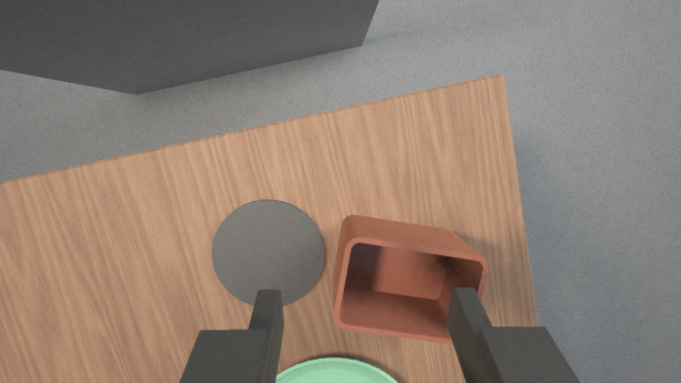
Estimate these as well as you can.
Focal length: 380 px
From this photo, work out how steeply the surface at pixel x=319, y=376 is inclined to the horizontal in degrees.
0°.

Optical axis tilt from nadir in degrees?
9°.

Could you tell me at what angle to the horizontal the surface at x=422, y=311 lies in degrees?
90°.

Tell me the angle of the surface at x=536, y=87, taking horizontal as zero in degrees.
0°.

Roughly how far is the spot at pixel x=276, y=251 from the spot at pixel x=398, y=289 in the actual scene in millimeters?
112 mm.

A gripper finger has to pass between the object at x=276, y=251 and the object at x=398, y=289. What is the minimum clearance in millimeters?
10 mm.

